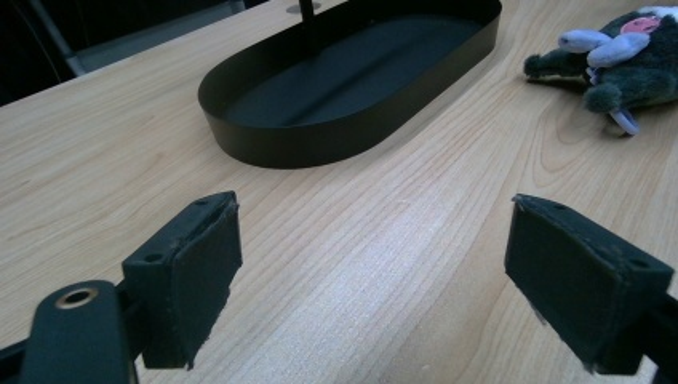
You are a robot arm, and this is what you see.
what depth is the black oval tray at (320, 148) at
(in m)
0.210 metres
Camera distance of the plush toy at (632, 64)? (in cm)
20.7 centimetres
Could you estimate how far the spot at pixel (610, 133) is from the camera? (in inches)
8.1 inches
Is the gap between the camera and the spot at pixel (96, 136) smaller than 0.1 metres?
No
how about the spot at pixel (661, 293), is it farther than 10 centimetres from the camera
No
